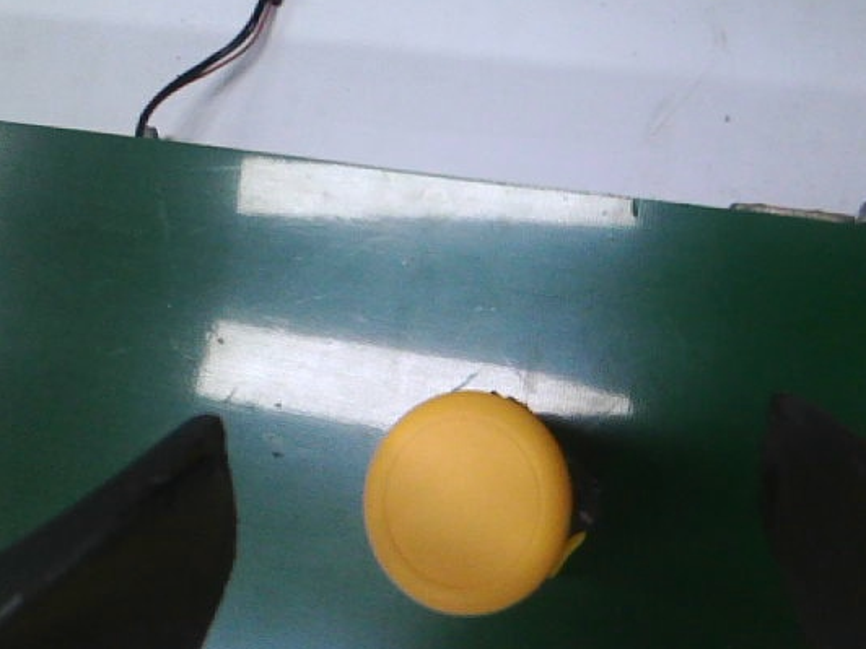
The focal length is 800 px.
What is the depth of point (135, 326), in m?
0.242
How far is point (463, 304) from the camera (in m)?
0.227
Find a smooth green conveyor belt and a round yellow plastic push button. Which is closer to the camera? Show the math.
Smooth green conveyor belt: pixel (170, 270), depth ≈ 24.4 cm
Round yellow plastic push button: pixel (469, 500), depth ≈ 13.7 cm
Comparison: 13.7 < 24.4
Closer: round yellow plastic push button
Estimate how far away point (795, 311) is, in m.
0.213
